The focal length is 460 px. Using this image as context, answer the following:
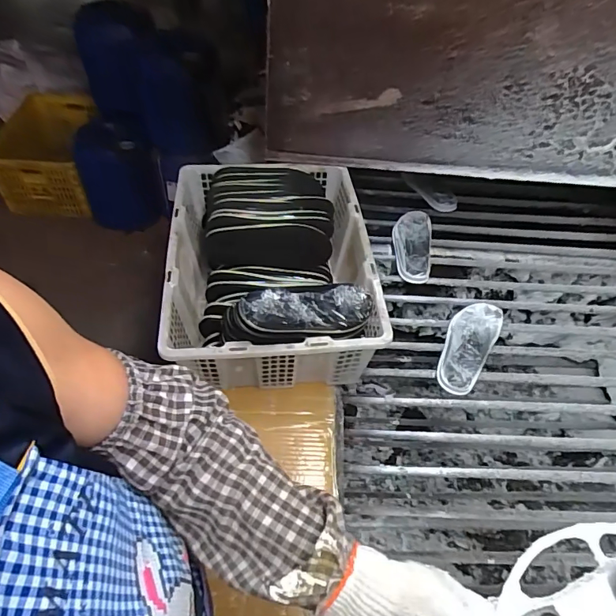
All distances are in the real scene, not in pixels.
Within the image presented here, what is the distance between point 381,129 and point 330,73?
6.13 inches

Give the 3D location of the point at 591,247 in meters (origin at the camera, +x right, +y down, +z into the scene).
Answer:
(0.757, -0.161, 1.216)

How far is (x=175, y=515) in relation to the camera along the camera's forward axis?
1.427 ft

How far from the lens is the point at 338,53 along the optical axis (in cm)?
83.7

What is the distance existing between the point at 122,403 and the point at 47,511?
100 mm

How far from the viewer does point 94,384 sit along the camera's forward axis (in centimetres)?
32.5

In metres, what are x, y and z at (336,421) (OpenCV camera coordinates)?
(0.050, 0.197, 0.794)

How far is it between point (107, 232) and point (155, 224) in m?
0.260

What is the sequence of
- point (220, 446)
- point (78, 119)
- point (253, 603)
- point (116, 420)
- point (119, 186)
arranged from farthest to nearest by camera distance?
point (78, 119) > point (119, 186) > point (253, 603) > point (220, 446) > point (116, 420)

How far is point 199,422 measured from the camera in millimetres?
421

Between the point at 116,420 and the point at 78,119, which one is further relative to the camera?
the point at 78,119

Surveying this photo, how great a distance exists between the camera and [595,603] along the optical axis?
338mm

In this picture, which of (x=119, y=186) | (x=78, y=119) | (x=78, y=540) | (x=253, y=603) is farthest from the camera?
(x=78, y=119)

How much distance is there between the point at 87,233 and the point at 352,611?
7.155 feet

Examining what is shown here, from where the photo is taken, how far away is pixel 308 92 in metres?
0.890

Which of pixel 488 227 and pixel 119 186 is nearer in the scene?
pixel 488 227

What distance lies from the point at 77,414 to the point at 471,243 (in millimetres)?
1094

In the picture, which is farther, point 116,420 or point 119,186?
point 119,186

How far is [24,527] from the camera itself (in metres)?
0.239

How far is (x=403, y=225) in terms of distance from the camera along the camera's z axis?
1163mm

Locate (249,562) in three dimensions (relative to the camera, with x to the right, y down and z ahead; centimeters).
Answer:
(-5.2, 22.4, 40.1)

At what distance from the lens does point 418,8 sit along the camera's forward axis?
0.779 m

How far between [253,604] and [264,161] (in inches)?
31.58
